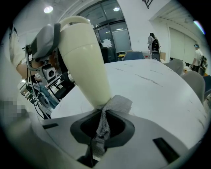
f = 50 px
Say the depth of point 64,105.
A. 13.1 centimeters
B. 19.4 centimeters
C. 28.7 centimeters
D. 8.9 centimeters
B
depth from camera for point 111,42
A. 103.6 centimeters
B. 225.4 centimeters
B
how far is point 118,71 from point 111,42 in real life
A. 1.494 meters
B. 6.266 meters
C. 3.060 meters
C
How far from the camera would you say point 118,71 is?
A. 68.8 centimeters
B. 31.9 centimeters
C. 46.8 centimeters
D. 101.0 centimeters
B
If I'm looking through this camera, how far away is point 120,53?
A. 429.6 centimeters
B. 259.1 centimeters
B
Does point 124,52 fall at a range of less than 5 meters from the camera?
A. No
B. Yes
B
